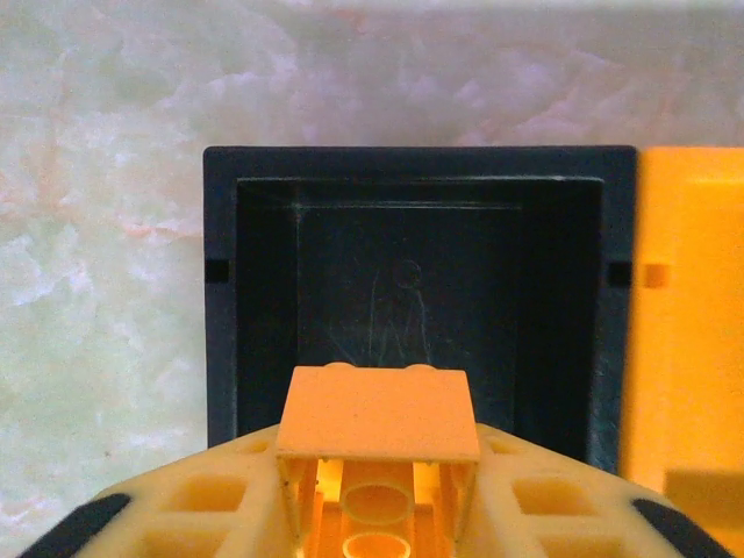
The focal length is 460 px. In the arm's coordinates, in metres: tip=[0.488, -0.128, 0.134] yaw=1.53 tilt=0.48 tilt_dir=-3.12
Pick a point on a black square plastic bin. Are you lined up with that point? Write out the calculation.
Black square plastic bin: at (419, 164)
Where the gripper would land: (377, 421)
Gap right in the picture ~ 0.010 m
Gap up in the picture ~ 0.060 m
Picture right, in the arm's axes = (cos(yaw), sin(yaw)) = (cos(1.53), sin(1.53)) = (0.041, 0.999)
Picture up, in the arm's axes = (-sin(yaw), cos(yaw)) = (-0.999, 0.041)
Move = gap right * picture right + gap up * picture up = 0.010 * (0.041, 0.999) + 0.060 * (-0.999, 0.041) = (-0.060, 0.012) m
Target = tip + move = (0.488, -0.128) + (-0.060, 0.012) = (0.428, -0.116) m
Length of the move = sqrt((-0.060)**2 + 0.012**2) = 0.061 m
Lined up (within 0.02 m)? 0.061 >= 0.02, so no
